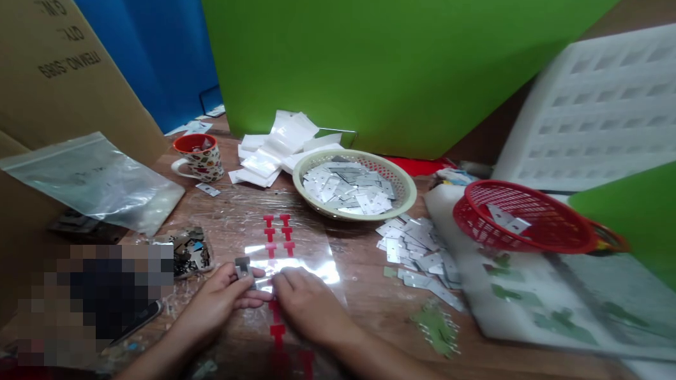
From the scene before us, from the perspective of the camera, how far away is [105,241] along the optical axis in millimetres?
241

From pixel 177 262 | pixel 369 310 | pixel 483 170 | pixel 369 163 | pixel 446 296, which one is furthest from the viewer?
pixel 483 170

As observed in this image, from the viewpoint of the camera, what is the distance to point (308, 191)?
396 mm

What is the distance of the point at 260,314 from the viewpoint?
262 mm

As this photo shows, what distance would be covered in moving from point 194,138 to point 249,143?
0.478 feet

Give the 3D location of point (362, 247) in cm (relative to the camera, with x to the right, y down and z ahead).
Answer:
(4.3, 14.5, 39.6)

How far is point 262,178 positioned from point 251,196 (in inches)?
2.42

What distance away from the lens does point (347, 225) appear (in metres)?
0.42

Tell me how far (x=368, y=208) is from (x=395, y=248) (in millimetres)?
113

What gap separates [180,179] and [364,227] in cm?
43.3

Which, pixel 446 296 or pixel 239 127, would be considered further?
pixel 239 127

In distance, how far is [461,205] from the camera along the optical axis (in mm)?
413

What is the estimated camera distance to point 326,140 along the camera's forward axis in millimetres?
541

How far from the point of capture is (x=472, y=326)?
34.7 cm

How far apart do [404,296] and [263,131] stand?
58.1cm

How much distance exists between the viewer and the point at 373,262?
14.84 inches

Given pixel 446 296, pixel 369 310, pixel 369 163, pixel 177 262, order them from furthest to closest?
1. pixel 369 163
2. pixel 446 296
3. pixel 369 310
4. pixel 177 262

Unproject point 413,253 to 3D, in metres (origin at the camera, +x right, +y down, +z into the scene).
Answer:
(0.132, 0.157, 0.408)

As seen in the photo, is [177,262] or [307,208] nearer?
[177,262]

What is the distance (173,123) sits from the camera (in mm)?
515

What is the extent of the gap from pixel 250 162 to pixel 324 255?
313 mm

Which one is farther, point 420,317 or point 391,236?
point 391,236

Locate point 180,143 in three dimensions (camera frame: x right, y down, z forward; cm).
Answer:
(-30.5, -12.5, 33.9)
